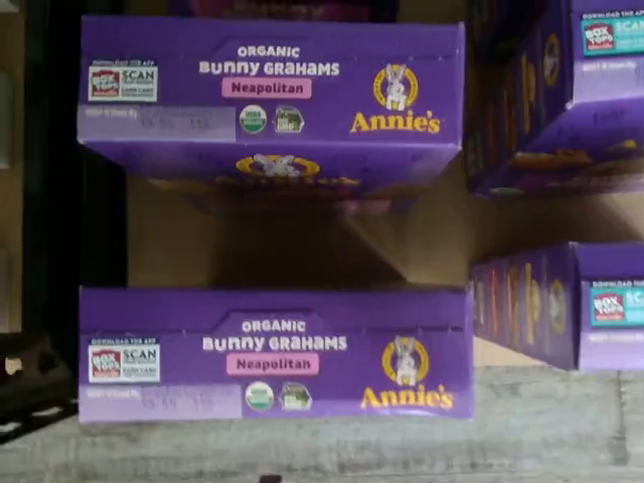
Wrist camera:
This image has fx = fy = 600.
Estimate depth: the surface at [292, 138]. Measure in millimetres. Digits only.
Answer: 216
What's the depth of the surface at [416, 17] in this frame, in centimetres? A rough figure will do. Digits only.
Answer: 42
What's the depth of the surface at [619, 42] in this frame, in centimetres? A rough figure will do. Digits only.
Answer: 21
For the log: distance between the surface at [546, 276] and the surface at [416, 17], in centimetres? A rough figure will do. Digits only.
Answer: 25
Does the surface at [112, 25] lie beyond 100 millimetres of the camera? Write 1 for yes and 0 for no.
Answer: 1
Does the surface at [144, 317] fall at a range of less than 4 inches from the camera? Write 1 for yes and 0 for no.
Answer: 0
